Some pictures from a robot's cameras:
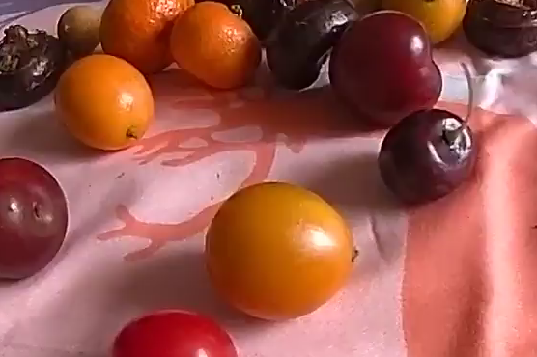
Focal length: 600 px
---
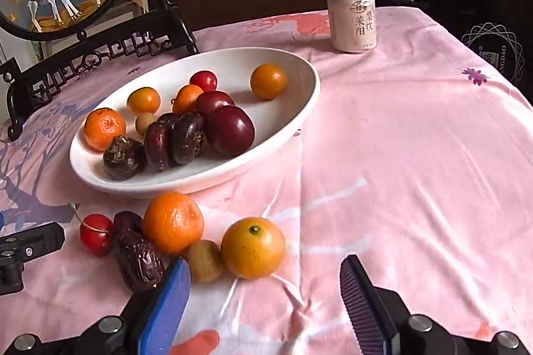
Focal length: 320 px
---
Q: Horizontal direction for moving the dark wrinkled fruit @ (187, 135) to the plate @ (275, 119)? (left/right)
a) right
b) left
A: a
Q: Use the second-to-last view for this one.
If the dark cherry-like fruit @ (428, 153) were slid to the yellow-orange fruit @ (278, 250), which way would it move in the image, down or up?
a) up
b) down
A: b
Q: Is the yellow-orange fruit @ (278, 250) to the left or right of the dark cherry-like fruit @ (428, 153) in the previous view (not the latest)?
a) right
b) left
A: b
